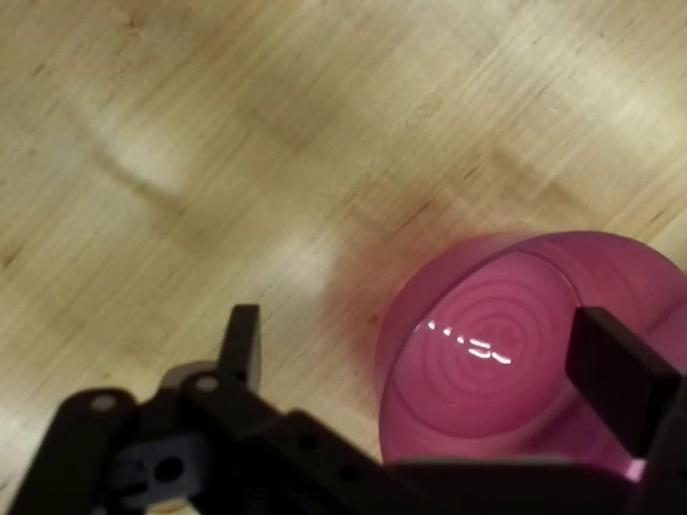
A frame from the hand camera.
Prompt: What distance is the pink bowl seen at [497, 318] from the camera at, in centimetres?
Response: About 23.7 centimeters.

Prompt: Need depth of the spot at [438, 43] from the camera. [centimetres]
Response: Estimated at 19.9 centimeters.

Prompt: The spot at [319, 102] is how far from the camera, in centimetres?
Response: Somewhere near 19.6 centimeters.

